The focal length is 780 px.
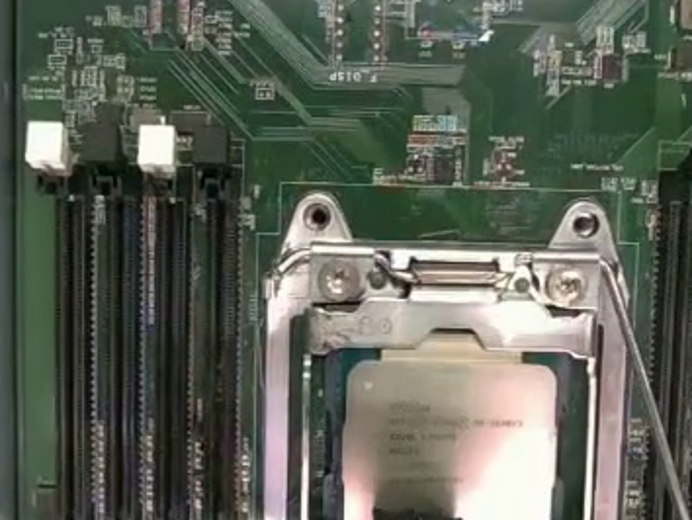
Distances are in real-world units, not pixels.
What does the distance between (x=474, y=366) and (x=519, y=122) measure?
0.170 ft

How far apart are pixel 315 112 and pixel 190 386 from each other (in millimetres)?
63

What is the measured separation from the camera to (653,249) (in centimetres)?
16.3

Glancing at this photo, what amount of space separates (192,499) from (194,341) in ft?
0.113

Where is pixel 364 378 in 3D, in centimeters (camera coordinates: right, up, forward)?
(0.4, -2.4, 15.9)

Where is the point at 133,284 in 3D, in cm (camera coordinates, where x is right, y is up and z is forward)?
(-4.4, -0.5, 16.2)

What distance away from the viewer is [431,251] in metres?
0.159

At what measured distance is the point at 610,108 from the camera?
16.1 centimetres

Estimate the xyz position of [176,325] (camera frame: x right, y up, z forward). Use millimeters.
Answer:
(-35, -14, 164)

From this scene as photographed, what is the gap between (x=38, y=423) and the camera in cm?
16.6

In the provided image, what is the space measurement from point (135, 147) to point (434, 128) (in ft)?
0.199

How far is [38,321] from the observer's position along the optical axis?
0.164 m

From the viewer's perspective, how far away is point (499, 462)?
159 millimetres

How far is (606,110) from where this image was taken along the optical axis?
161 millimetres

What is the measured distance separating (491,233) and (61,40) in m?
0.098

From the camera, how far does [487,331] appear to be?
0.518 feet

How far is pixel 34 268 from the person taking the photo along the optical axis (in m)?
0.163
